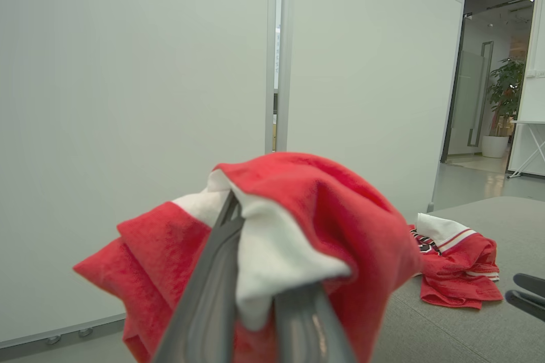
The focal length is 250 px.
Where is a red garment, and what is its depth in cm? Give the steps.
Position in the image: (460, 269)
Opposite edges: (457, 223), (462, 307)
Apparent size = √((462 − 457)² + (307 − 223)²) = 84 px
True size ≈ 14.6 cm
Distance from the camera = focal length × true size / apparent size = 250 × 14.6 / 84 = 43.5 cm
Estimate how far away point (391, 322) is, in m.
0.443
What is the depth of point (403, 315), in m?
0.437
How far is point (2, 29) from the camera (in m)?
0.496
